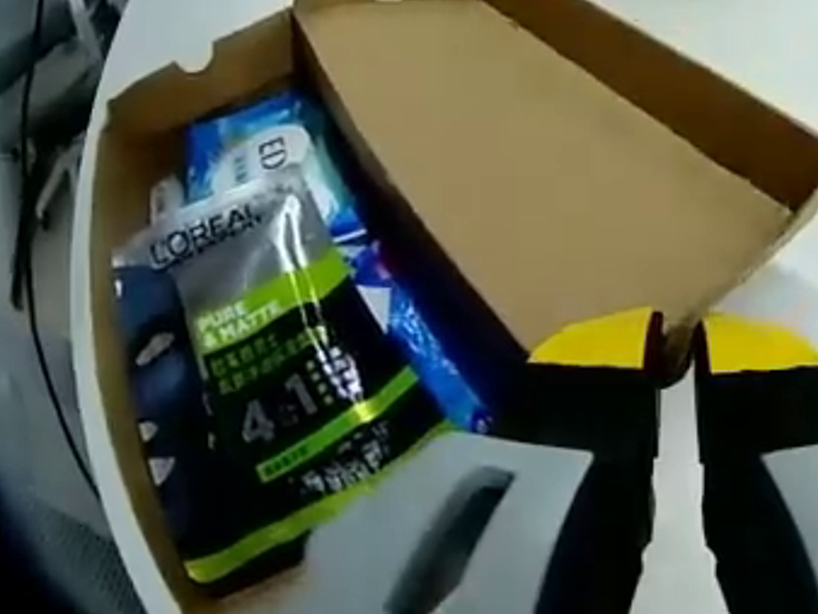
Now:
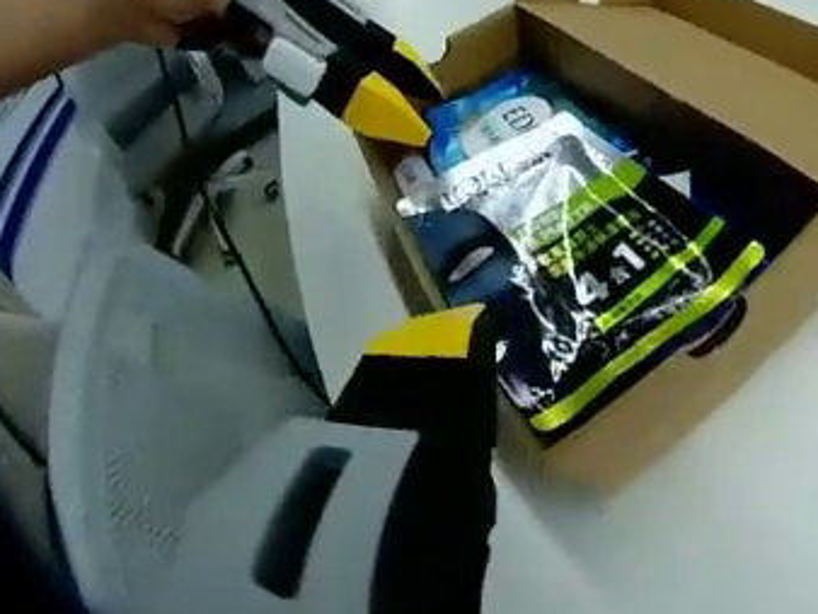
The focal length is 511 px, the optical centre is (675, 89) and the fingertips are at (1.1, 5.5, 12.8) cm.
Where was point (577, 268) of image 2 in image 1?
[246, 391]
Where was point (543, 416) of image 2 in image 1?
[196, 565]
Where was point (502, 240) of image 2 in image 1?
[183, 328]
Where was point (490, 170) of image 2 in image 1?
[202, 226]
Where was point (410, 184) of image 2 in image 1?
[157, 215]
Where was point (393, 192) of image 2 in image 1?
[136, 223]
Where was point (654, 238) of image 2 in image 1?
[332, 376]
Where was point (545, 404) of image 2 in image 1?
[200, 552]
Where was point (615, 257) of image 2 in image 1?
[287, 390]
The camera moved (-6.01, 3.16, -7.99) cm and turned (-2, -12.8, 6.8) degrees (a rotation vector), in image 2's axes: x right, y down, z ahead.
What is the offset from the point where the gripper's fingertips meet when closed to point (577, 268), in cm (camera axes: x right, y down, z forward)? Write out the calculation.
Match in image 1: (246, 391)
Lens distortion: too large to triangulate
Depth ≈ 21.1 cm
Right of the camera ≈ -4.3 cm
Down from the camera ≈ 7.9 cm
From the fingertips = (right, down, depth) - fingertips = (-4.3, 7.9, 21.1) - (1.1, 5.5, 12.8) = (-5.4, 2.4, 8.3) cm
If I closed now, would that point be between the fingertips? no
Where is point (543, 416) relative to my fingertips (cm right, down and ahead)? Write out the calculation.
Match in image 1: (196, 565)
Lens distortion: too large to triangulate
Depth ≈ 14.8 cm
Right of the camera ≈ -4.6 cm
Down from the camera ≈ 11.5 cm
From the fingertips = (right, down, depth) - fingertips = (-4.6, 11.5, 14.8) - (1.1, 5.5, 12.8) = (-5.7, 6.0, 2.0) cm
If I closed now, would that point be between the fingertips? no
